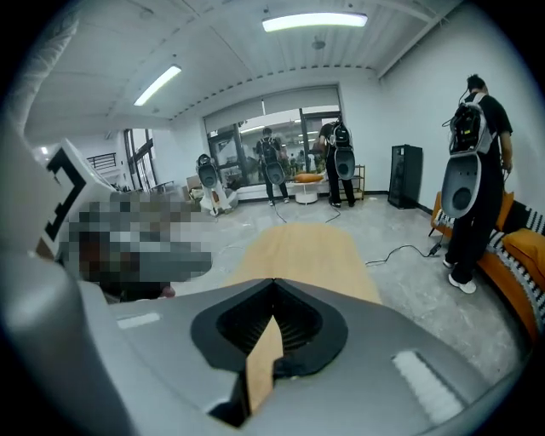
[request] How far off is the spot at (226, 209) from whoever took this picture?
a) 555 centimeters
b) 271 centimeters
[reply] b) 271 centimeters
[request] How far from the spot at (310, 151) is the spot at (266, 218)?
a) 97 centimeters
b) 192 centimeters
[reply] b) 192 centimeters
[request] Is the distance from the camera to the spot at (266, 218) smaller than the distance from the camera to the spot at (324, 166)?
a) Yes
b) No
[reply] a) Yes
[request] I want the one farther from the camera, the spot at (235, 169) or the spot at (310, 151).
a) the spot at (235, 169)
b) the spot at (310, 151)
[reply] a) the spot at (235, 169)
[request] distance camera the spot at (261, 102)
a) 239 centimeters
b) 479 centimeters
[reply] a) 239 centimeters
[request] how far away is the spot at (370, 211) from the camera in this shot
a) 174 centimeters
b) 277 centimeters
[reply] a) 174 centimeters
